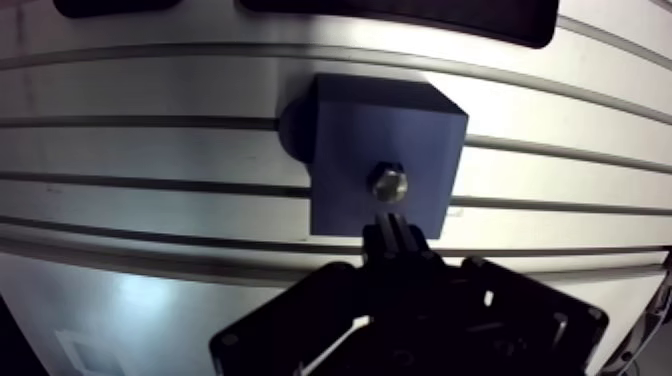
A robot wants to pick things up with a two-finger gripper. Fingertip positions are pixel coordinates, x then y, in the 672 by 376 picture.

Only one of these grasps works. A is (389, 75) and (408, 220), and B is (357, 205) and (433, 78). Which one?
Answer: A

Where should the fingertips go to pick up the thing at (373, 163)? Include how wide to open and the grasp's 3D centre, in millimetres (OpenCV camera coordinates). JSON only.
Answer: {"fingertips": [[388, 68], [396, 210]], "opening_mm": 85, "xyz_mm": [39, -26, 206]}

